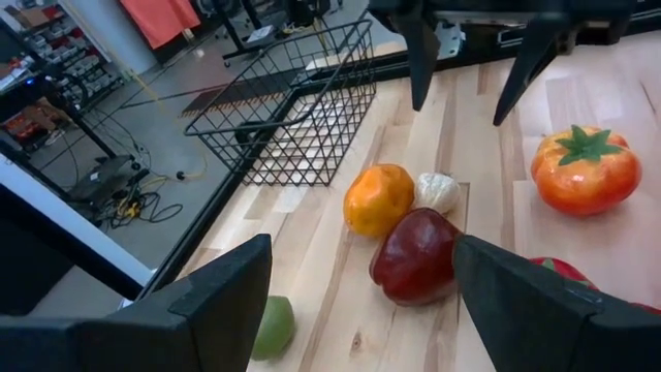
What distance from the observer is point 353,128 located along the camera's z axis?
0.553 metres

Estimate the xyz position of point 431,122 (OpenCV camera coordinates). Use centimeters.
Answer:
(14.3, -9.7, 48.8)

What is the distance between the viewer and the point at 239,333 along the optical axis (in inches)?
3.14

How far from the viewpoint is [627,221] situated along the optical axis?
0.937ft

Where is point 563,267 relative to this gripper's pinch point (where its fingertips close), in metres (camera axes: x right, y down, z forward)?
(0.141, 0.032, 0.107)

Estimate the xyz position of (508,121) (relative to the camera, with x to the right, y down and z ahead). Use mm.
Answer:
(227, -87, 430)

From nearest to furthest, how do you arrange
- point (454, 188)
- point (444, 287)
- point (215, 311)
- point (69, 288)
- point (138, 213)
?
1. point (215, 311)
2. point (444, 287)
3. point (454, 188)
4. point (69, 288)
5. point (138, 213)

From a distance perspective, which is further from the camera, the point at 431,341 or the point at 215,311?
the point at 431,341

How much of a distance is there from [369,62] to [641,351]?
68.4 centimetres

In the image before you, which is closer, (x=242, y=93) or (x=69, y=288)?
(x=69, y=288)

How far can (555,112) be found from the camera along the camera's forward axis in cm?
41.1

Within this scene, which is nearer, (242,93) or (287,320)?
(287,320)

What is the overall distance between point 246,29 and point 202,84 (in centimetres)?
113.7

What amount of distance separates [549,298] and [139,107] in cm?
517.4

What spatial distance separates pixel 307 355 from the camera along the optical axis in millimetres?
305

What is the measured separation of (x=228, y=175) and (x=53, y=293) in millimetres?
2313

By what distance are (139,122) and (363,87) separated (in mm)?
4124

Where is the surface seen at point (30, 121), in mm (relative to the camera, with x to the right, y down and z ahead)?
(-3235, -721, 3533)

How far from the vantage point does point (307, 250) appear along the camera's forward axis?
1.303 feet

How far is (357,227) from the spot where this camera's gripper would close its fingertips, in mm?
242

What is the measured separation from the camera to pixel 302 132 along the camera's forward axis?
1.983 ft

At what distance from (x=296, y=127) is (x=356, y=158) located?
0.183 meters

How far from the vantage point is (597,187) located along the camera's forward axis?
26.8cm

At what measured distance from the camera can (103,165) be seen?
3010mm

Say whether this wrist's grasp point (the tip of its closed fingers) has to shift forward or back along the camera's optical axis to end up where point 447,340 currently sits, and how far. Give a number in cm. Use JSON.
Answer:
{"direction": "forward", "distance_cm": 16.2}

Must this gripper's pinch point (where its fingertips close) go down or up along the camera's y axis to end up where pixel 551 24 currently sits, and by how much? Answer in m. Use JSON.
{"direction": "up", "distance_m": 0.129}

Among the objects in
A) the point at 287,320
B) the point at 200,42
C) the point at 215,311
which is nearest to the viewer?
the point at 215,311
